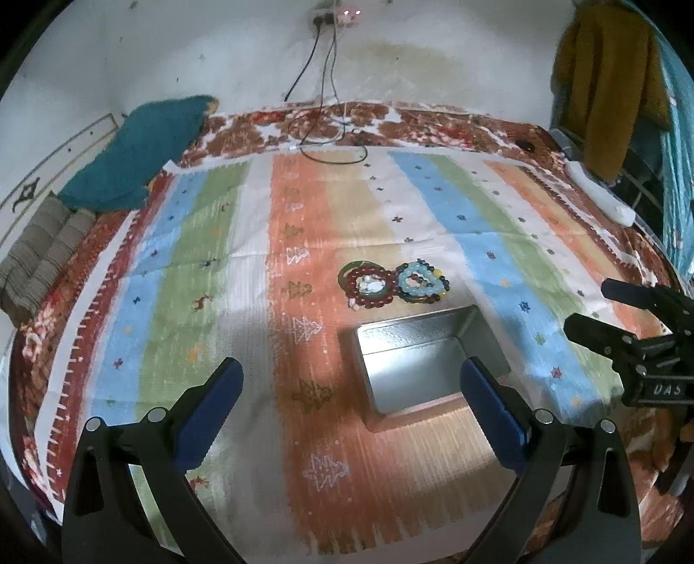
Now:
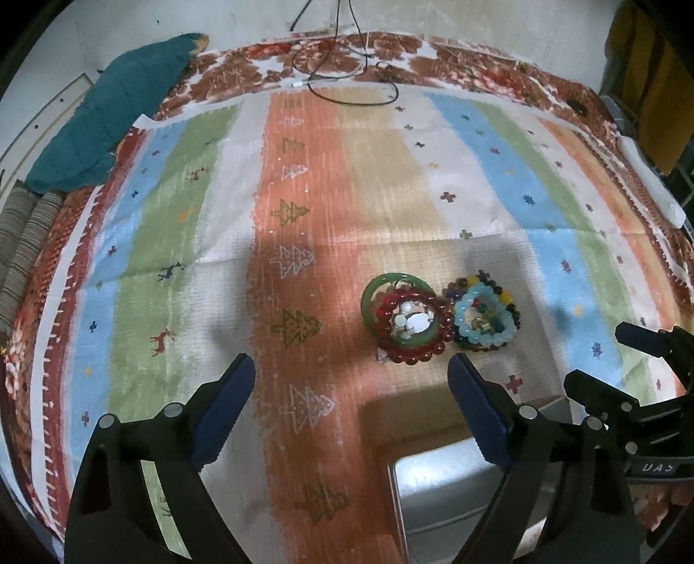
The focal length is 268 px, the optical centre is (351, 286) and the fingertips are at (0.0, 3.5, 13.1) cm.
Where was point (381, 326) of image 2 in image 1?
[351, 288]
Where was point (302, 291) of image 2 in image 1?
[301, 271]
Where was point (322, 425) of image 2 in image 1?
[313, 339]
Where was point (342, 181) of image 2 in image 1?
[326, 213]
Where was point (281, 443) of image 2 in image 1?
[286, 351]
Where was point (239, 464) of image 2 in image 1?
[253, 370]
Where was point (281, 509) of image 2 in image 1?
[282, 401]
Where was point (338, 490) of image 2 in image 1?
[325, 385]
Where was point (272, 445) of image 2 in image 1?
[279, 352]
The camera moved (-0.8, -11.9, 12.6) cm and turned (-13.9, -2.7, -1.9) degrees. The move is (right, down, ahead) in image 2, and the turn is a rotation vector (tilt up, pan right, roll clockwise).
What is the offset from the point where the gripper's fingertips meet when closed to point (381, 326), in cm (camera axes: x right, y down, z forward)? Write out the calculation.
Same point in image 1: (351, 288)
Lens distortion: small
With the camera's turn undone = (351, 288) rotated by (13.9, 2.7, 1.9) degrees = (365, 222)
Disparity in y = 222 − 326 = -104 px
Pixels from centre = 222 − 286 = -64 px
Depth = (focal length × move down − pixels from centre × move ahead) / disparity = (268 × (-11.9) − (-64) × 12.6) / (-104) = (-3189.2 − (-806.4)) / (-104) = -2382.8 / (-104) = 22.9 cm
Right of the camera = (x − centre x) × depth / focal length = (381 − 351) × 22.9 / 268 = 2.6 cm
Down from the camera = (y − centre y) × depth / focal length = (326 − 286) × 22.9 / 268 = 3.4 cm
Offset = (right, down, depth) − fingertips = (2.6, 3.4, 22.9) − (0.0, 3.5, 13.1) = (2.6, -0.1, 9.8) cm
Between the fingers? no
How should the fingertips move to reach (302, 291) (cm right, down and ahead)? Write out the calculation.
Same point in image 1: (301, 271)
Lens distortion: small
With the camera's turn undone = (301, 271) rotated by (13.9, 2.7, 1.9) degrees = (314, 202)
Disparity in y = 202 − 291 = -89 px
Pixels from centre = 202 − 286 = -84 px
Depth = (focal length × move down − pixels from centre × move ahead) / disparity = (268 × (-11.9) − (-84) × 12.6) / (-89) = (-3189.2 − (-1058.4)) / (-89) = -2130.8 / (-89) = 23.9 cm
Right of the camera = (x − centre x) × depth / focal length = (302 − 351) × 23.9 / 268 = -4.4 cm
Down from the camera = (y − centre y) × depth / focal length = (291 − 286) × 23.9 / 268 = 0.4 cm
Offset = (right, down, depth) − fingertips = (-4.4, 0.4, 23.9) − (0.0, 3.5, 13.1) = (-4.4, -3.1, 10.8) cm
Between the fingers? no
